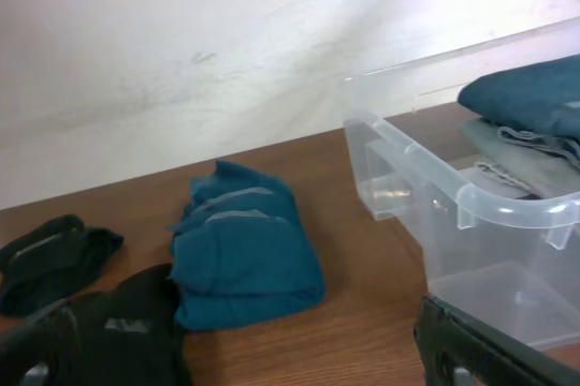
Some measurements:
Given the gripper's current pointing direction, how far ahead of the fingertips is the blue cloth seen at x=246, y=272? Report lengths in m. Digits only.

0.149

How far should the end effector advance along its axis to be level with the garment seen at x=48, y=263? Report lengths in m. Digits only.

0.243

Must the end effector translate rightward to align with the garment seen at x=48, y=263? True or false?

False.

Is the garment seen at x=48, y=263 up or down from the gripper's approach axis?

down

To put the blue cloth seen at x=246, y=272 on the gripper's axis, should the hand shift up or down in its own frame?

down

